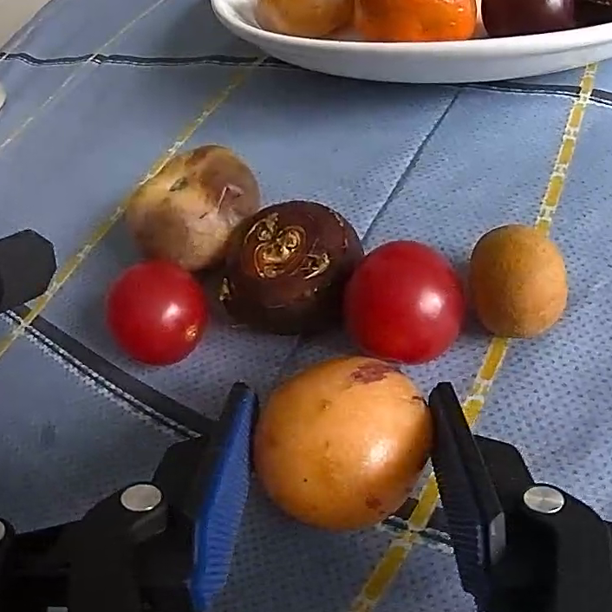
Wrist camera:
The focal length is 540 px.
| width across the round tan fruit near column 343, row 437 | 0.04 m. |
